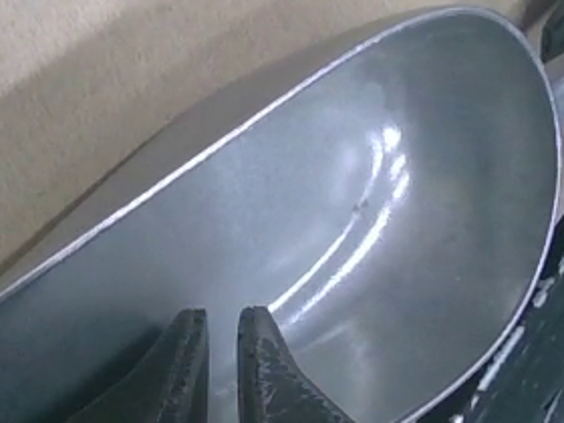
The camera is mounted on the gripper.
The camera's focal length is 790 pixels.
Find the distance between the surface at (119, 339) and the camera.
15.2 centimeters
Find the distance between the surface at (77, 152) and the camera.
13.9 centimeters
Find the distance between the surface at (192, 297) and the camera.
16.3 centimeters
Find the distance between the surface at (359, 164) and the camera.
18.3 centimeters
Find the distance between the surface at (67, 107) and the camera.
13.6 centimeters
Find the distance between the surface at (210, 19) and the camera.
15.4 centimeters
